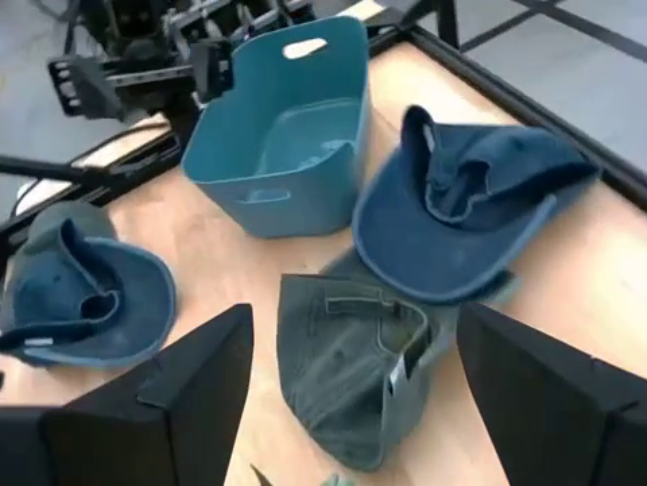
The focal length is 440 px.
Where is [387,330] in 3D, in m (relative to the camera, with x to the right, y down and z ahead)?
(0.058, 0.080, 0.400)

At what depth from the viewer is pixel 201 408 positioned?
7.0cm

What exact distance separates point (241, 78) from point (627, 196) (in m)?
0.472

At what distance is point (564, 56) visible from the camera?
1.819 meters

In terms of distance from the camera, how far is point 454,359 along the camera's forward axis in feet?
1.242

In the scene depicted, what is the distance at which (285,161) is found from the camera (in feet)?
1.984

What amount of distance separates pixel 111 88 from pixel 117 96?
0.031m

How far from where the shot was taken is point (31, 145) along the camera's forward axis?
283.0 centimetres

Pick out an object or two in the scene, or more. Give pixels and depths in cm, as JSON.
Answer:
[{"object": "teal bin", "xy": [275, 135], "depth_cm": 64.0}, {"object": "olive hat", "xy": [348, 358], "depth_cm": 38.6}, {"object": "upturned blue hat", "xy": [457, 196], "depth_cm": 45.9}]

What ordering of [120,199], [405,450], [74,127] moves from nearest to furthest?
1. [405,450]
2. [120,199]
3. [74,127]

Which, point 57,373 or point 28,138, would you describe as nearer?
point 57,373

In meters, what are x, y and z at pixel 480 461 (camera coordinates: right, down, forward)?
(0.118, 0.164, 0.328)

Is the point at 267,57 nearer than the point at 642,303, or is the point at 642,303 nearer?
the point at 642,303

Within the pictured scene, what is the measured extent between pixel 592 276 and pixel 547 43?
1.903 metres

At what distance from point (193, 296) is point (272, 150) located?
239 mm

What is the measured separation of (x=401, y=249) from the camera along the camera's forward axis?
17.17 inches

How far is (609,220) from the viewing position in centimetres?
41.2

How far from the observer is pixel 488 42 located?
2.045 m
